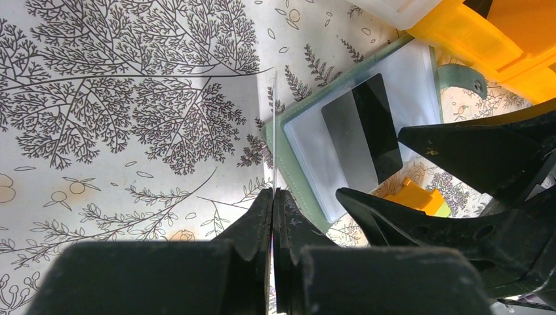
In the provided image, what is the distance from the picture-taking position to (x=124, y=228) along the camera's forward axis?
0.535 feet

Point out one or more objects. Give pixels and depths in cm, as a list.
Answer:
- thin card-like sheet (274, 132): 18.4 cm
- pocket (311, 147): 19.8 cm

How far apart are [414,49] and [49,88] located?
0.24 meters

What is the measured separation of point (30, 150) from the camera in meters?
0.13

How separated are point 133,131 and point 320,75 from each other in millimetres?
122

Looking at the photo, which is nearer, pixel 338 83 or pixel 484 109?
pixel 338 83

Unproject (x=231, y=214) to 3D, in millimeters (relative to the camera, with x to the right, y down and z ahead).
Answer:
(-32, 36, 192)

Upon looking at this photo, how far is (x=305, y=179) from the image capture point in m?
0.21

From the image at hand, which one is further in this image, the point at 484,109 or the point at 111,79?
the point at 484,109

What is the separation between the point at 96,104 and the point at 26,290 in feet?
0.35

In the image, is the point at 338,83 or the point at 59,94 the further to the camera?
the point at 338,83

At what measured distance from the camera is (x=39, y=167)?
0.14 m

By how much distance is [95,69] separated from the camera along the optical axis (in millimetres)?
137

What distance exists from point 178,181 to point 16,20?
102 mm

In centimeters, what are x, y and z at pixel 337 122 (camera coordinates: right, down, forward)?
(4.1, -2.7, 19.9)

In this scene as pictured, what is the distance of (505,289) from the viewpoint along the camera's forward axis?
103 millimetres

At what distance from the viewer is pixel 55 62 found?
0.423ft

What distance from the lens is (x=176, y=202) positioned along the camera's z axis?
0.17 metres
